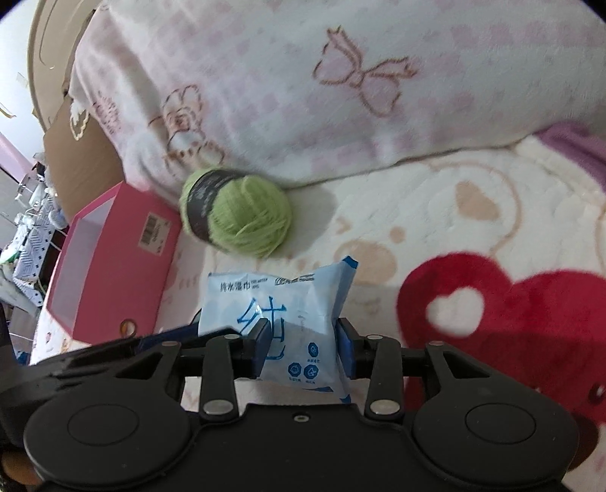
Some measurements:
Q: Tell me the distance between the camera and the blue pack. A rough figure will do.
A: 14 cm
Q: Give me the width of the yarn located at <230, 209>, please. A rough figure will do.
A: 7 cm
